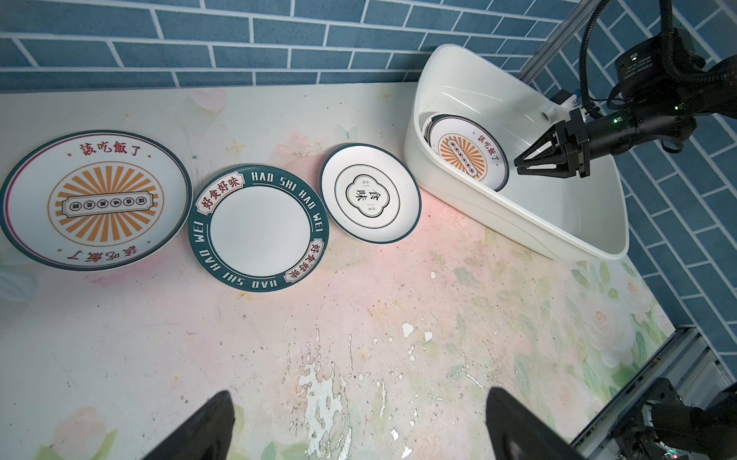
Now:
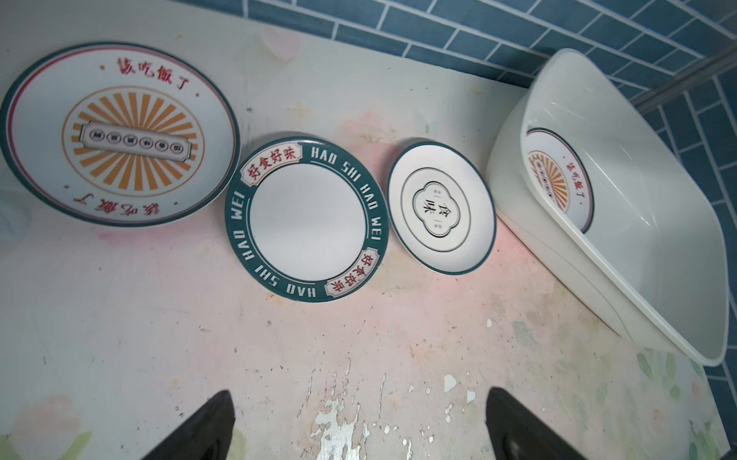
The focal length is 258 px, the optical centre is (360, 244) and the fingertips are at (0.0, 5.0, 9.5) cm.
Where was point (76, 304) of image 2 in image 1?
[84, 336]
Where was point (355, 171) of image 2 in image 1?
[291, 183]
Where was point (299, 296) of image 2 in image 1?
[263, 288]
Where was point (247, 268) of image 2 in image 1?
[216, 277]
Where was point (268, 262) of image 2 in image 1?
[232, 269]
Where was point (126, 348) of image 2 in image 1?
[132, 361]
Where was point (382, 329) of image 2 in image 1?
[341, 300]
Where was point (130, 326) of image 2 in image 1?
[131, 343]
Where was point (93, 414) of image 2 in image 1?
[115, 416]
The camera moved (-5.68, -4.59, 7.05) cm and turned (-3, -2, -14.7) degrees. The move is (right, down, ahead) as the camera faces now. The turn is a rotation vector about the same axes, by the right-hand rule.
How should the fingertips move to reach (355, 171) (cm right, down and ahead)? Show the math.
In image 1: (291, 183)
Lens distortion: small
Corrected for the turn = (291, 183) rotated by (3, 2, 14.7) degrees = (319, 155)
Disparity in x = 319 - 355 = -36 px
Pixels from centre = 319 - 360 = -41 px
Depth = (focal length * move right - pixels from centre * move ahead) / disparity = (258 * (-5.68) - (-41) * 7.05) / (-36) = (-1465.44 - (-289.05)) / (-36) = -1176.39 / (-36) = 32.7 cm
Right of the camera ~ -0.7 cm
Down from the camera ~ -8.7 cm
From the fingertips = (right, down, depth) - fingertips = (-0.7, -8.7, 32.7) - (0.0, 5.0, 9.5) = (-0.7, -13.7, 23.2) cm
Between the fingers? no
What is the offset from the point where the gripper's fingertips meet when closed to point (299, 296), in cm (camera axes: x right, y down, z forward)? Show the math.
In image 1: (263, 288)
Lens distortion: small
Corrected for the turn = (263, 288) rotated by (3, 2, 14.7) degrees = (267, 250)
Disparity in y = 250 - 296 = -46 px
Pixels from centre = 250 - 244 = 6 px
Depth = (focal length * move down - pixels from centre * move ahead) / disparity = (258 * (-4.59) - 6 * 7.05) / (-46) = (-1184.22 - 42.3) / (-46) = -1226.52 / (-46) = 26.7 cm
Right of the camera ~ -6.2 cm
Down from the camera ~ 4.9 cm
From the fingertips = (right, down, depth) - fingertips = (-6.2, 4.9, 26.7) - (0.0, 5.0, 9.5) = (-6.2, -0.1, 17.2) cm
Between the fingers? no
